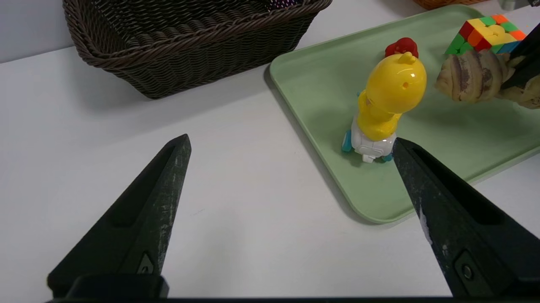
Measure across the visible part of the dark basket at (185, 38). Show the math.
Physical span ≈ 26.2 cm
Opposite edges: (76, 49), (292, 49)
Apparent span = 292 - 76 = 216 px
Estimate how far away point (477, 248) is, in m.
0.072
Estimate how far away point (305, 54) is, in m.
0.401
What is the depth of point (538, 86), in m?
0.281
